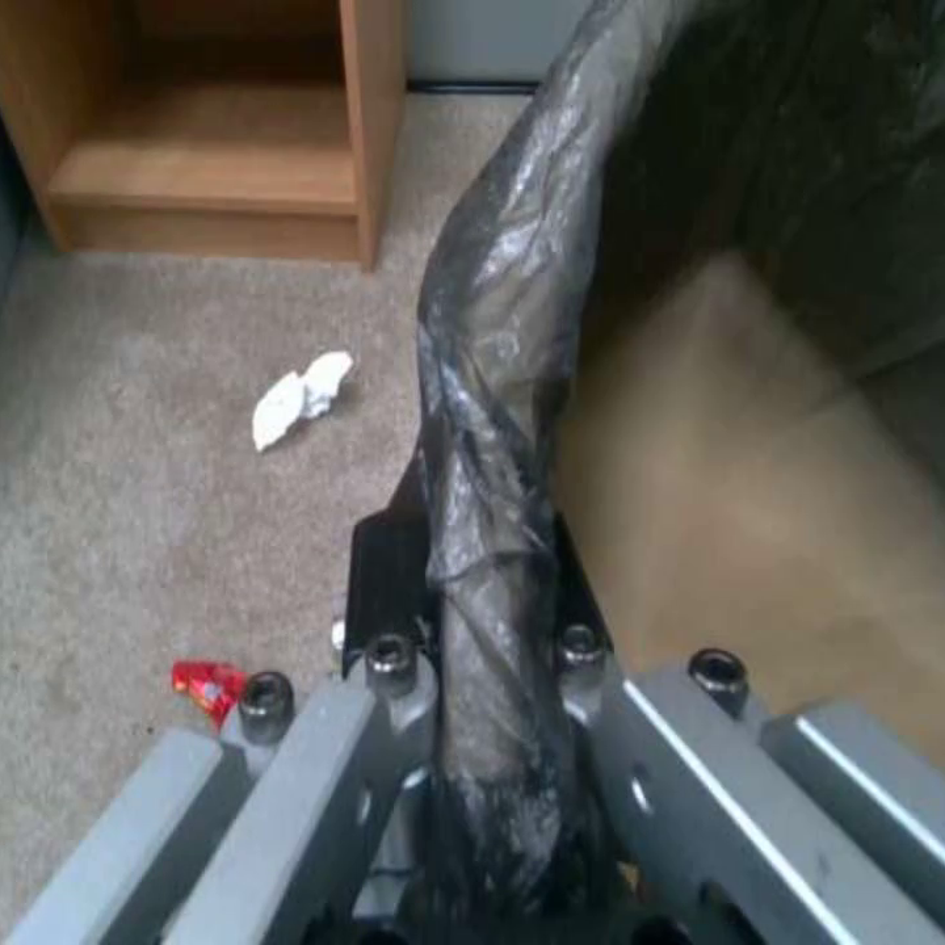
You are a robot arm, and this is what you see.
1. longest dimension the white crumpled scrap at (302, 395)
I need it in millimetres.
Approximately 113 millimetres.
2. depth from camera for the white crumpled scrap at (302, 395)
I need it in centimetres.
Approximately 65.4 centimetres.
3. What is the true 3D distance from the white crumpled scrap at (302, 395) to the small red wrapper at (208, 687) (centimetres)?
Approximately 24.0 centimetres.
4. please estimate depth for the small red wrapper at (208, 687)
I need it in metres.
Approximately 0.518 metres.
